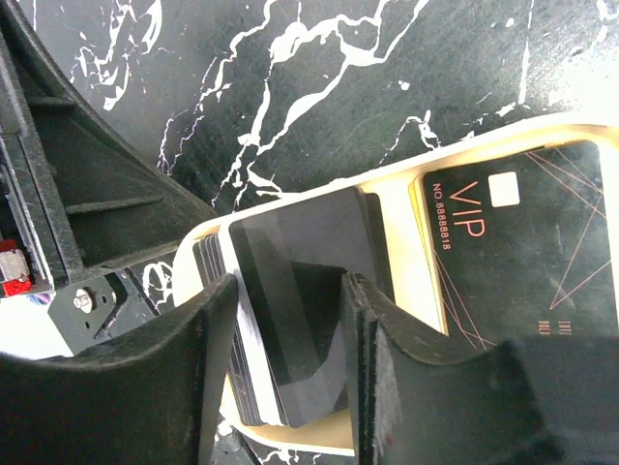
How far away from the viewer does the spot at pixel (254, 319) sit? Roughly 0.145 metres from the viewpoint.
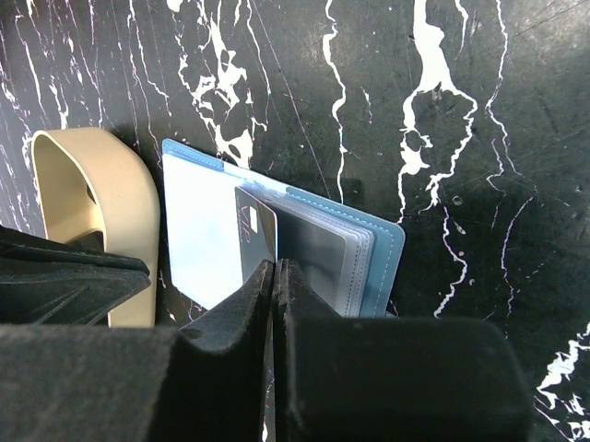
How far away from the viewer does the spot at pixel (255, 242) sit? Roughly 0.175 metres from the viewpoint.
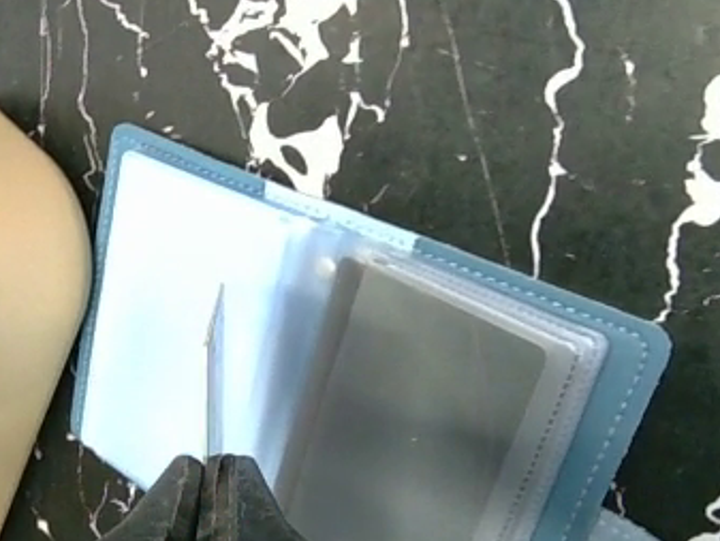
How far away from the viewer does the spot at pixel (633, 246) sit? Roughly 0.174 metres from the viewpoint.
